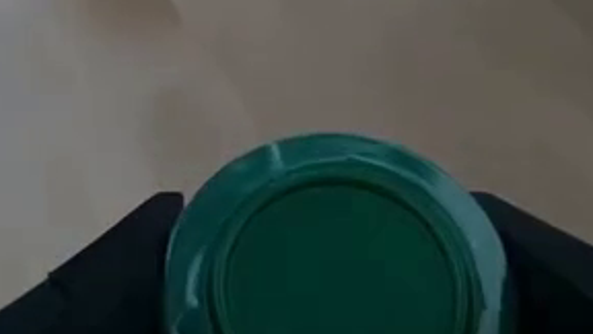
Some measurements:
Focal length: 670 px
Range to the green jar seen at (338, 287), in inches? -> Around 3.3 in.
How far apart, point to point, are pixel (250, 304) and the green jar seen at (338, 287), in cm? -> Looks like 1.1 cm.
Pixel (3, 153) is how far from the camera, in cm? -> Roughly 28.9 cm from the viewpoint.
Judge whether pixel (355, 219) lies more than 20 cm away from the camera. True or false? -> False.
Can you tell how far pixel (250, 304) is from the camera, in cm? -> Around 8.4 cm.
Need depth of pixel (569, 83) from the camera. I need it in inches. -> Pixel (569, 83) sits about 10.7 in away.
